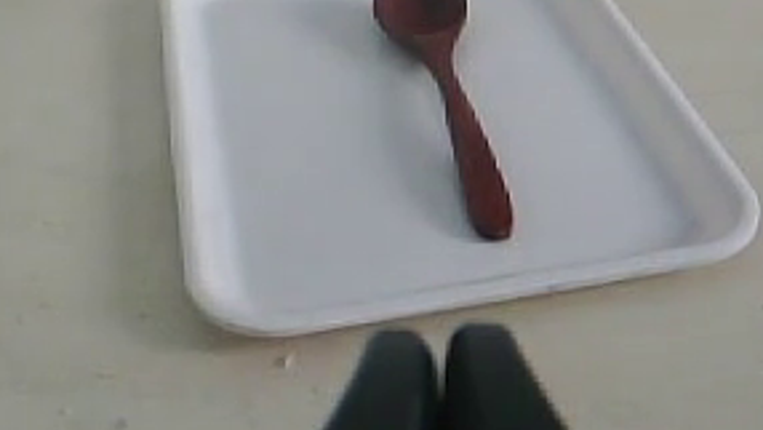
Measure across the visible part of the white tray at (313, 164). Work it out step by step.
Real span: about 19.7 cm
Edges: (175, 161), (676, 89)
Span in the image = sqrt((676 - 175)^2 + (161 - 89)^2) = 506 px
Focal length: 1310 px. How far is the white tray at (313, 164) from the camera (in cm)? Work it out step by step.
Depth = focal length * real span / span in the image = 1310 * 19.7 / 506 = 51.0 cm
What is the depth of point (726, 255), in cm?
43.7
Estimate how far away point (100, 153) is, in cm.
50.8
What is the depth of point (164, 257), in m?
0.45
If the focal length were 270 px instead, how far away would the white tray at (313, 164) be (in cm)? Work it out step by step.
Depth = focal length * real span / span in the image = 270 * 19.7 / 506 = 10.5 cm
